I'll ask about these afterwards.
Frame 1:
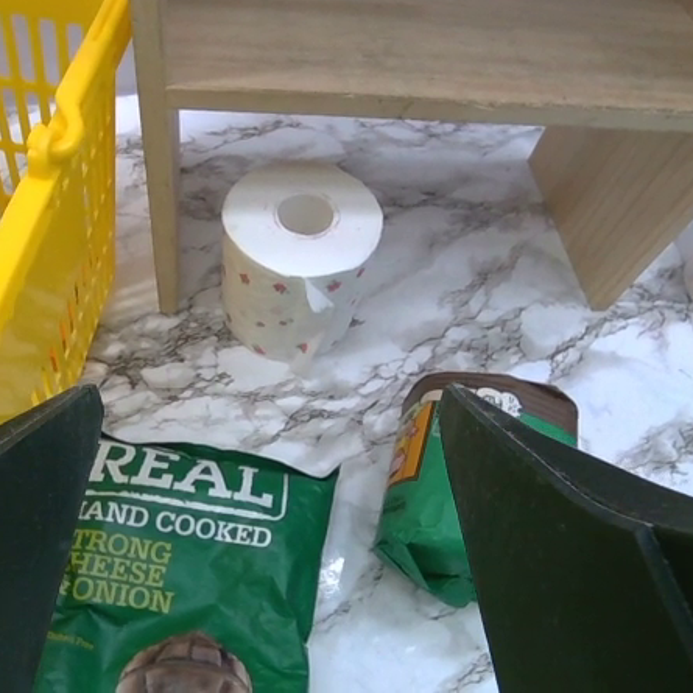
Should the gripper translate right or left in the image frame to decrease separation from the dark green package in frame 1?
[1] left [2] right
[1] left
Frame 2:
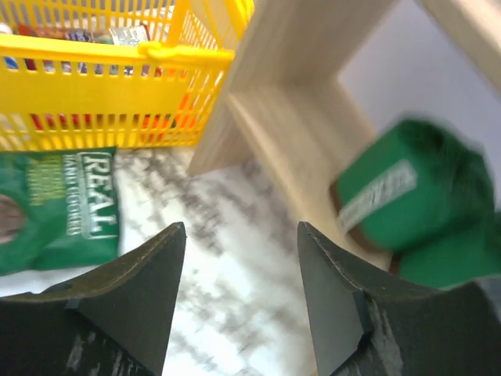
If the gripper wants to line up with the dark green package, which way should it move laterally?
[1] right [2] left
[2] left
